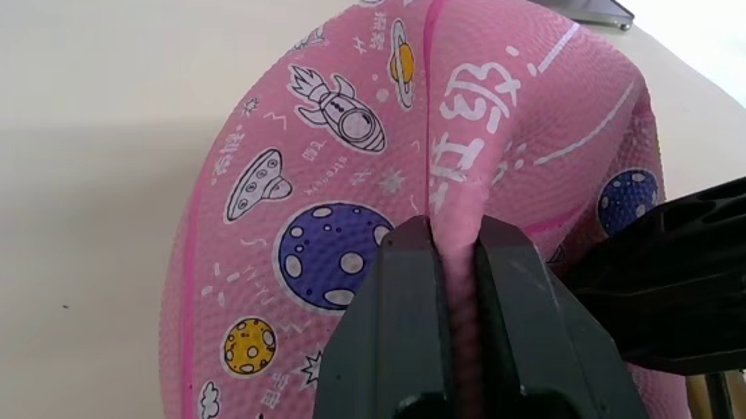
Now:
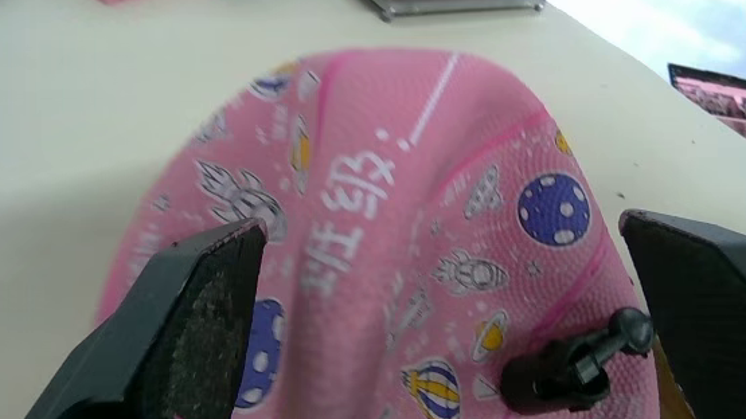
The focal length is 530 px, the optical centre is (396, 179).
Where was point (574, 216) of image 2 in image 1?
moved
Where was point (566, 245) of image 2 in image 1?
moved
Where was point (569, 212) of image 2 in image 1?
moved
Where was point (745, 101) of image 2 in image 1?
out of view
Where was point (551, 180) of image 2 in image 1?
moved
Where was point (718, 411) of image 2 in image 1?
on the gripper
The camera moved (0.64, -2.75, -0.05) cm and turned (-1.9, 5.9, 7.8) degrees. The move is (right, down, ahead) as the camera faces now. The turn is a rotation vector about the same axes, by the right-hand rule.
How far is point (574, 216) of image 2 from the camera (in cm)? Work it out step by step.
In image 1: it moved, so can't triangulate
Depth ~ 14.0 cm
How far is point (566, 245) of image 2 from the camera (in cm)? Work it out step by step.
In image 1: it moved, so can't triangulate
Depth ~ 14.1 cm
